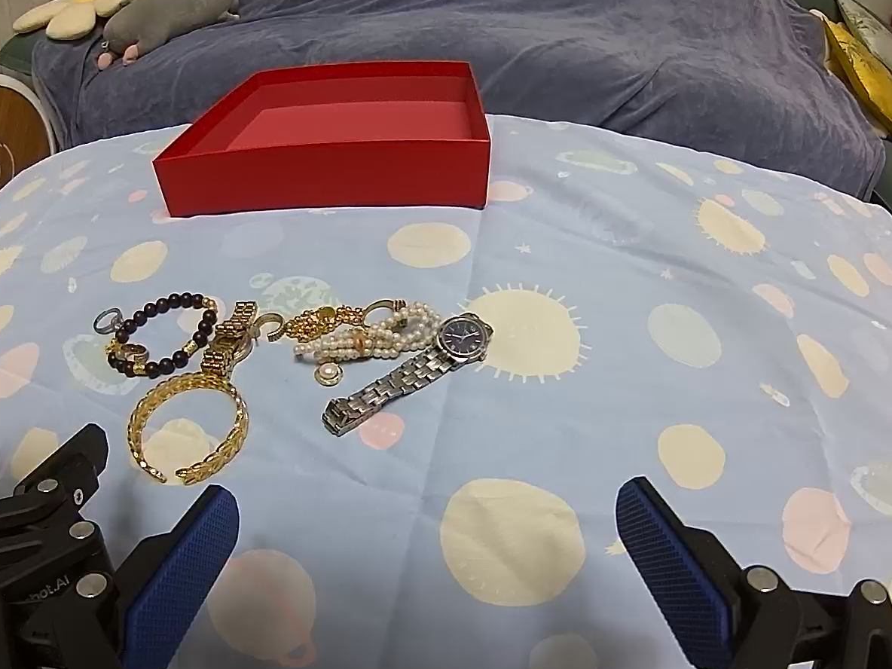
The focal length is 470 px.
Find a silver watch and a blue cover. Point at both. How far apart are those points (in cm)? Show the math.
Silver watch: pixel (462, 340), depth ~ 21.8 cm
Blue cover: pixel (588, 10), depth ~ 90.9 cm
Offset across the image ~ 96.1 cm
Depth offset = 90.9 - 21.8 = 69.1 cm
Distance = sqrt(offset across the image**2 + depth offset**2) = sqrt(96.1**2 + 69.1**2) = 118.4 cm
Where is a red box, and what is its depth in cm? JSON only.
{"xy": [357, 160], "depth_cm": 28.0}
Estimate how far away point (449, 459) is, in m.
0.181
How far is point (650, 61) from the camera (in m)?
0.743
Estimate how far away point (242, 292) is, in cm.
25.0
